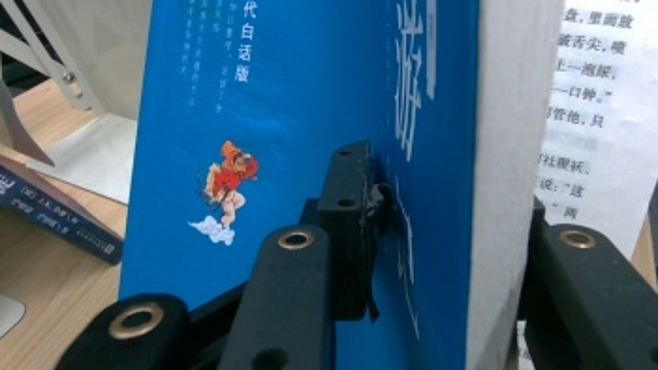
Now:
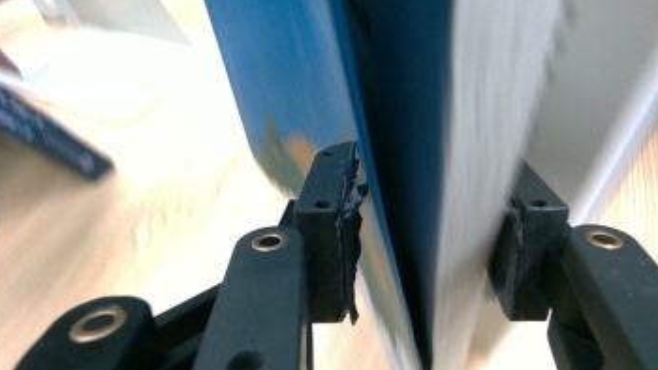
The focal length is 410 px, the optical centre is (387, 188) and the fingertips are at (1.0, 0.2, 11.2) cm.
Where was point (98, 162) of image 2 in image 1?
[119, 245]
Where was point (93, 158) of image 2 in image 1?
[115, 242]
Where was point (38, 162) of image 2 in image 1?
[66, 247]
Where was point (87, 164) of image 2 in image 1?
[110, 251]
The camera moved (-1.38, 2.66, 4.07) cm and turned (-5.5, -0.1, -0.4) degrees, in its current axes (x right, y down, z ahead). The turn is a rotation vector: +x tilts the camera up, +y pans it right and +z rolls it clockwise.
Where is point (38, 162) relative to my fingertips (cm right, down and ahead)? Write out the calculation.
In image 1: (66, 247)
Lens distortion: small
With the camera's turn undone = (66, 247) rotated by (5.5, 0.1, 0.4) degrees = (70, 205)
Parallax in y = 205 - 162 = 43 px
Pixels from centre = 205 - 188 = 17 px
Depth = (focal length * move down - pixels from centre * move ahead) / parallax = (410 * 2.66 - 17 * 4.07) / 43 = (1090.6 - 69.19) / 43 = 1021.41 / 43 = 23.8 cm
Right of the camera ~ -20.5 cm
Down from the camera ~ -1.5 cm
From the fingertips = (right, down, depth) - fingertips = (-20.5, -1.5, 23.8) - (1.0, 0.2, 11.2) = (-21.5, -1.7, 12.6) cm
If I closed now, would that point be between the fingertips? no
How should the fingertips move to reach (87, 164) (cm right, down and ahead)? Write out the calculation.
In image 1: (110, 251)
Lens distortion: small
With the camera's turn undone = (110, 251) rotated by (5.5, 0.1, 0.4) degrees = (113, 209)
Parallax in y = 209 - 164 = 45 px
Pixels from centre = 209 - 188 = 21 px
Depth = (focal length * move down - pixels from centre * move ahead) / parallax = (410 * 2.66 - 21 * 4.07) / 45 = (1090.6 - 85.47) / 45 = 1005.13 / 45 = 22.3 cm
Right of the camera ~ -16.6 cm
Down from the camera ~ -1.3 cm
From the fingertips = (right, down, depth) - fingertips = (-16.6, -1.3, 22.3) - (1.0, 0.2, 11.2) = (-17.6, -1.5, 11.1) cm
If I closed now, would that point be between the fingertips? no
